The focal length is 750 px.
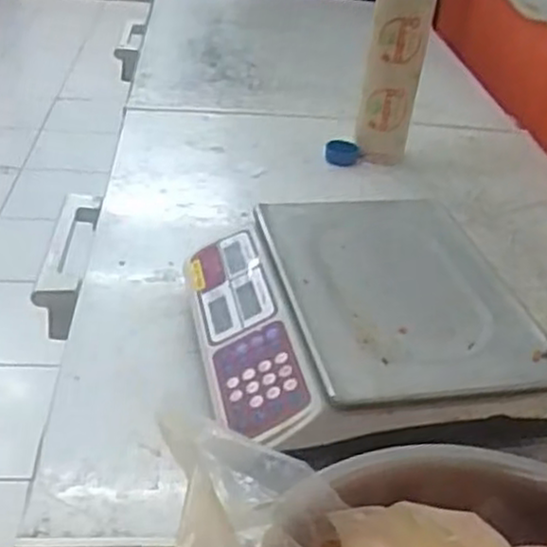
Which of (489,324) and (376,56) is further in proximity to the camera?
(376,56)

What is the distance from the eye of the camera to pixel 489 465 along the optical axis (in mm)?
547

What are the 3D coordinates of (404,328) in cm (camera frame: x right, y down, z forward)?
(12.2, 5.2, 70.0)

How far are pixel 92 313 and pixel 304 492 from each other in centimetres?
45.4

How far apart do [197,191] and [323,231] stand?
0.344 m

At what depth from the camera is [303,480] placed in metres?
0.503

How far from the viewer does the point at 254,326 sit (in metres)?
0.733

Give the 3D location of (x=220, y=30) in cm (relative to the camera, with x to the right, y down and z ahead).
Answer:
(-12.5, -57.9, 178.5)

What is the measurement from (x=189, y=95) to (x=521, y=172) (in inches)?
24.63

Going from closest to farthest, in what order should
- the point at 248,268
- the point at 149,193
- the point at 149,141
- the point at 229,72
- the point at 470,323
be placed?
1. the point at 470,323
2. the point at 248,268
3. the point at 149,193
4. the point at 149,141
5. the point at 229,72

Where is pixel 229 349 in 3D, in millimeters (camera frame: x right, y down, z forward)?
(-43, 74, 730)

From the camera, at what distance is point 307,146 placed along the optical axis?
1259 millimetres

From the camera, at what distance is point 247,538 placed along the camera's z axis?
0.455 m

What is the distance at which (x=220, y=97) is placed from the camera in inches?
57.35

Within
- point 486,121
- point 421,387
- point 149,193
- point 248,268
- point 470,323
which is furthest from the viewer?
point 486,121

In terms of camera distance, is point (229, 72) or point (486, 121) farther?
point (229, 72)

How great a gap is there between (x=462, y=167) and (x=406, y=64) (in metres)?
0.216

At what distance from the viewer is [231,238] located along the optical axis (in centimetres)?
86.0

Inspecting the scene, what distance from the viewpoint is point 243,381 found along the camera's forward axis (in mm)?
687

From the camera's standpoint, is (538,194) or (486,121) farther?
(486,121)

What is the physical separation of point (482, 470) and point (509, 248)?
55.6cm

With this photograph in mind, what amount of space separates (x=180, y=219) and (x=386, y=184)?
355 millimetres

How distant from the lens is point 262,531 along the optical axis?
1.514 ft
